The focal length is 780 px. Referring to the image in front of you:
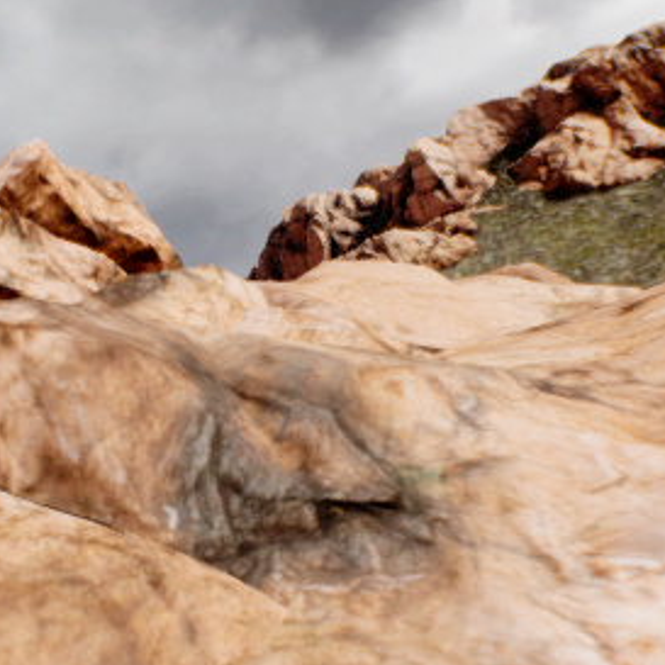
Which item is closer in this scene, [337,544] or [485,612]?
[485,612]

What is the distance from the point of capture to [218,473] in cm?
982

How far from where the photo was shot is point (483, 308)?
3020cm

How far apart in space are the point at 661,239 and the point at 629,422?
2369 inches

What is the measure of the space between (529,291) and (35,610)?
27.9 metres

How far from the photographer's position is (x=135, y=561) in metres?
7.93

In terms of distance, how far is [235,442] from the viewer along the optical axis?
394 inches

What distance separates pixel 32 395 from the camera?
29.3 ft

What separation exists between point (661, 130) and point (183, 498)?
3441 inches

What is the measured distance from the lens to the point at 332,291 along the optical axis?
2728 cm

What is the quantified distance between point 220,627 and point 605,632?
386 cm

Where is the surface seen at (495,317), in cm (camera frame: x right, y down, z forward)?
(557, -36, 2944)

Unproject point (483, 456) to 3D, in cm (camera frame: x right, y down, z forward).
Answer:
(206, 183, 1154)

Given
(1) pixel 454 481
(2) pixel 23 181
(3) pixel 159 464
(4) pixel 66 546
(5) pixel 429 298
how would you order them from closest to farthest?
(4) pixel 66 546 → (3) pixel 159 464 → (1) pixel 454 481 → (2) pixel 23 181 → (5) pixel 429 298

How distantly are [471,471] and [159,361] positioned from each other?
456cm

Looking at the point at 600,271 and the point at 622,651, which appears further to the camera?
the point at 600,271

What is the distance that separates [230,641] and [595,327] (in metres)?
13.8

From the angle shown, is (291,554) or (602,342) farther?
(602,342)

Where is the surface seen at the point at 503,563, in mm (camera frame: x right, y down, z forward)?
(1875, 2681, 9135)

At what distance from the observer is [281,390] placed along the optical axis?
1153 centimetres

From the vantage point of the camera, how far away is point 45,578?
7.32 meters

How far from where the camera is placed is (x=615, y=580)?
8.96 metres

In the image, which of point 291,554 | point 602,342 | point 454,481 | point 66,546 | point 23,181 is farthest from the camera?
point 23,181
